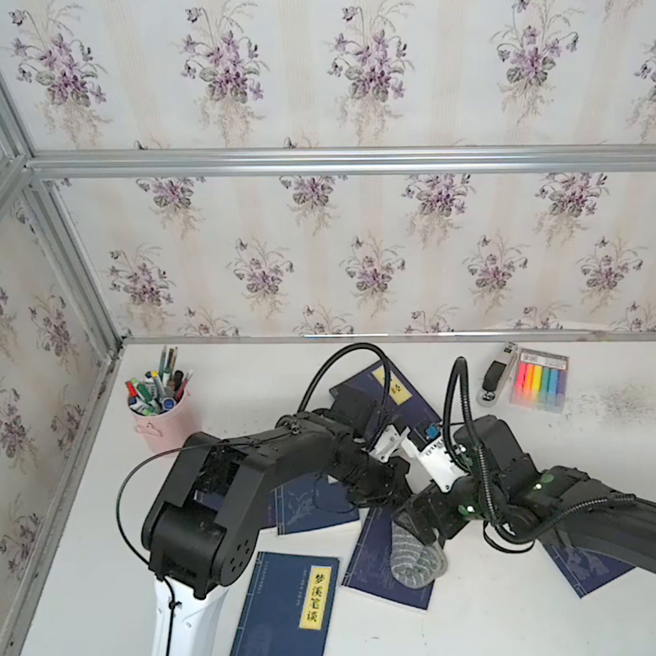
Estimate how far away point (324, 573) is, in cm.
91.0
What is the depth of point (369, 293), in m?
1.210
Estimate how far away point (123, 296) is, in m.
1.192
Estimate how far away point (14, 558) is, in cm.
96.2
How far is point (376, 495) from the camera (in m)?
0.904
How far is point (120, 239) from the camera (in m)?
1.098
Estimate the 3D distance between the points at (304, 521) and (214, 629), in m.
0.343
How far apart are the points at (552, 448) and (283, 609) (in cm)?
54.0
